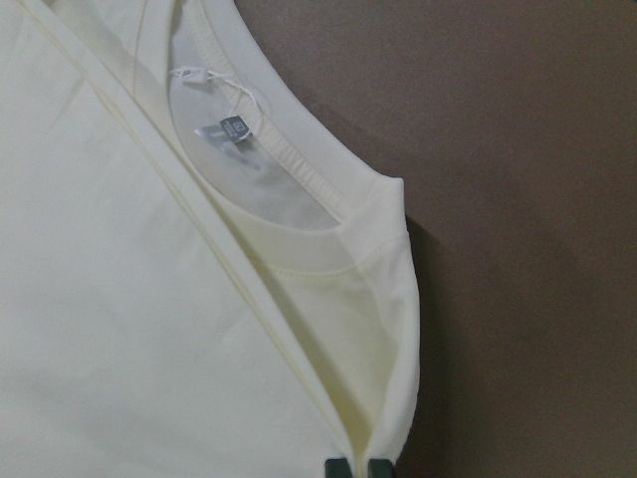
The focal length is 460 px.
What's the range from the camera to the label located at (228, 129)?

From the lens, the label located at (228, 129) is about 0.243 metres away.

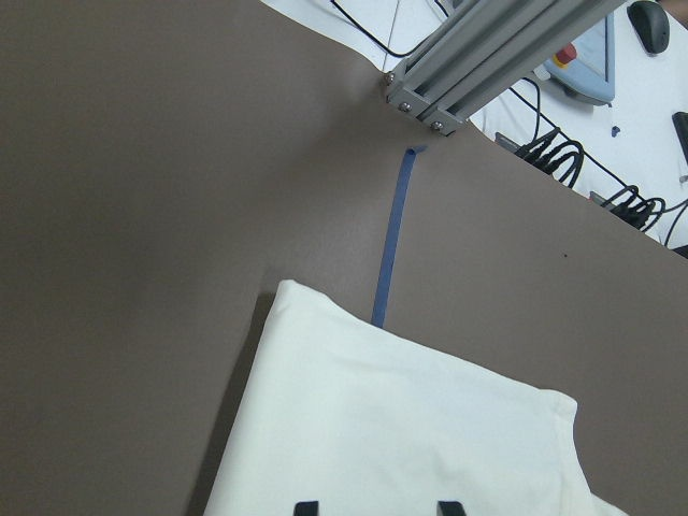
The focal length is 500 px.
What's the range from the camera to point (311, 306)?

From the lens, point (311, 306) is about 0.319 metres away.

